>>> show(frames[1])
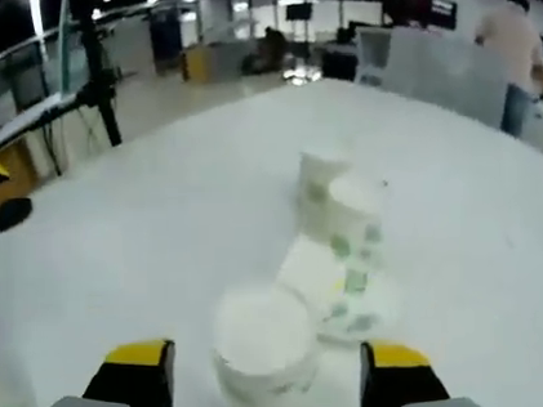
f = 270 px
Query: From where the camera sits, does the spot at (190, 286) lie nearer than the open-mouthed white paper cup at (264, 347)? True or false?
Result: false
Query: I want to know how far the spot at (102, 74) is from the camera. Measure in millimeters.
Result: 529 mm
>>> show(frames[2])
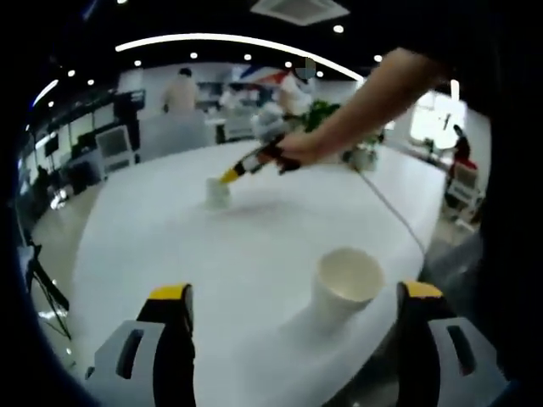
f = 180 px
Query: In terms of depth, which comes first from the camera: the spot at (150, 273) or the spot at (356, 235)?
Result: the spot at (150, 273)
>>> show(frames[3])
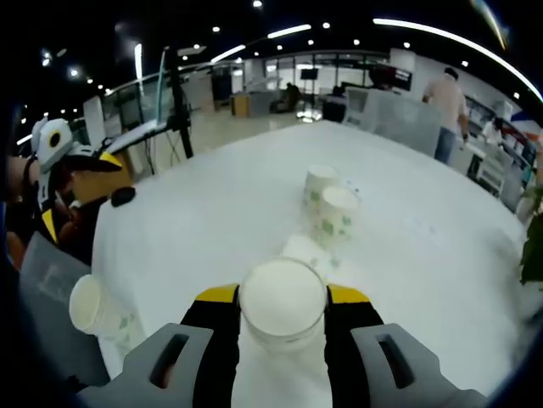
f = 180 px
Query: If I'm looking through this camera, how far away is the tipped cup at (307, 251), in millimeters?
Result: 188 mm
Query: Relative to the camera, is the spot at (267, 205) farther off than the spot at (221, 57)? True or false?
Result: false
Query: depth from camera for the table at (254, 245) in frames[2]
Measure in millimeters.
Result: 341 mm
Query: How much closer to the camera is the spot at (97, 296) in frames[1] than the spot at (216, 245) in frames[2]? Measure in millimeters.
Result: 108 mm
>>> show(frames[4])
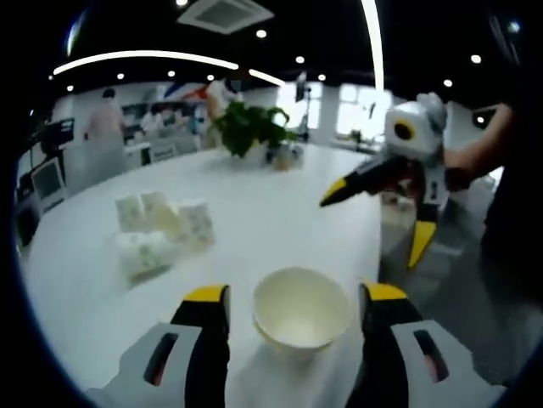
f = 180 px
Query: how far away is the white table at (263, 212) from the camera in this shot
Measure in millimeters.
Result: 427 mm
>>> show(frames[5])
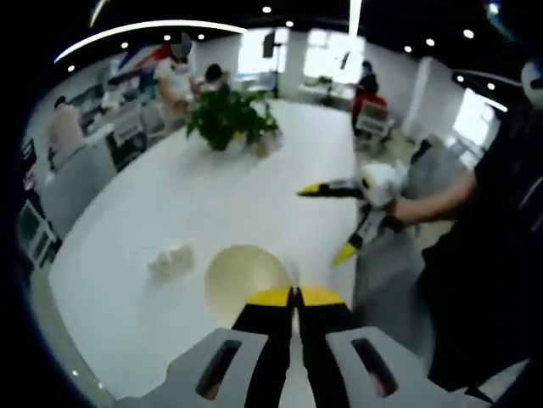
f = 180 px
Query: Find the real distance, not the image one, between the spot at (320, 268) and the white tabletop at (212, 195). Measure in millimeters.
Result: 427 mm
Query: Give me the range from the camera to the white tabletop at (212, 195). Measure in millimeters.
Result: 588 mm
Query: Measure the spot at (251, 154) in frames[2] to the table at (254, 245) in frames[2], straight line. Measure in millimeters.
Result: 188 mm
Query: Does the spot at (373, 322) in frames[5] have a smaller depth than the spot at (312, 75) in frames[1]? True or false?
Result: true
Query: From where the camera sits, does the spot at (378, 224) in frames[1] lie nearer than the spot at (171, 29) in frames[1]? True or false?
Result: true
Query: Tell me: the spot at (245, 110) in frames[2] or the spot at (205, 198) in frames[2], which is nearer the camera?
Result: the spot at (205, 198) in frames[2]
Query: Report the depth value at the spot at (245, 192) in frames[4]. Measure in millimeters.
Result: 527 mm
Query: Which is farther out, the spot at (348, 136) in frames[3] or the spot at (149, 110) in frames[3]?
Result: the spot at (149, 110) in frames[3]
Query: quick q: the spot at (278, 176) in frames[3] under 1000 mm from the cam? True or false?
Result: true
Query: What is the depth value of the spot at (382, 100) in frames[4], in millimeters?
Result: 4108 mm
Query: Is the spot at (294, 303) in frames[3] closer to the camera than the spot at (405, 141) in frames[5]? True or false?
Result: true
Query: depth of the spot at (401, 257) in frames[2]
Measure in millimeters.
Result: 335 mm
